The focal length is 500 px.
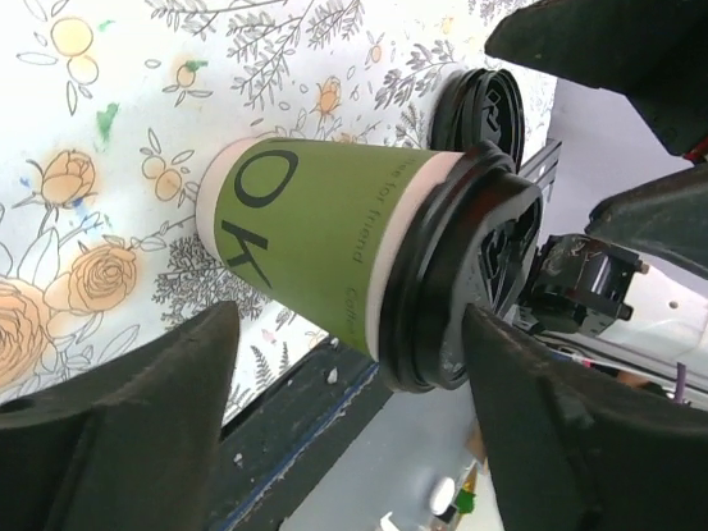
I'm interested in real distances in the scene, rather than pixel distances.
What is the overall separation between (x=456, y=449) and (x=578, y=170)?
0.444 meters

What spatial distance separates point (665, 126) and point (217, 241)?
0.607 feet

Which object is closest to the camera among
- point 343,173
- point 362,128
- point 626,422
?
point 626,422

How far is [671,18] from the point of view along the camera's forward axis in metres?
0.180

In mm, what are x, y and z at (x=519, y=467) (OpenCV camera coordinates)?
(34, 41, 102)

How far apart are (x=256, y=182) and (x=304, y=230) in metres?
0.036

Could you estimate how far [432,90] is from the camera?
1.154 feet

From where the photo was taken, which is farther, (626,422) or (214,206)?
(214,206)

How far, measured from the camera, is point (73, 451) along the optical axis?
6.5cm

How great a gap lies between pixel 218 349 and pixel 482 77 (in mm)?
303

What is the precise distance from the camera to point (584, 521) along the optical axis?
74 mm

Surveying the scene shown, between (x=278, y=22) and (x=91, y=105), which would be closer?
(x=91, y=105)

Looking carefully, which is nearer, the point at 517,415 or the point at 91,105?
the point at 517,415

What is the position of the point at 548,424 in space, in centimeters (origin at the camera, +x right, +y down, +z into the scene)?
(3.4, 2.8, 8.7)

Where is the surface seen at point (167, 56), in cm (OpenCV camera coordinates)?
(-6.7, -7.5, 17.8)

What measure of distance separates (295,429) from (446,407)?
34.2cm

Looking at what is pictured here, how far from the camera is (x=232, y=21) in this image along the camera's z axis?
19.6 cm

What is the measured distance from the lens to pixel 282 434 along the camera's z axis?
0.329 m

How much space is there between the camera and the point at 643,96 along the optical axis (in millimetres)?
203

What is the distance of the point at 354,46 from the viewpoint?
10.40 inches

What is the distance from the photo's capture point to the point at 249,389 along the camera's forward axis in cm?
27.9

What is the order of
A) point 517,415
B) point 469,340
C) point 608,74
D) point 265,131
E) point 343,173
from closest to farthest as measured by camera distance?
1. point 517,415
2. point 469,340
3. point 343,173
4. point 608,74
5. point 265,131

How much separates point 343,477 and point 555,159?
1.733 feet
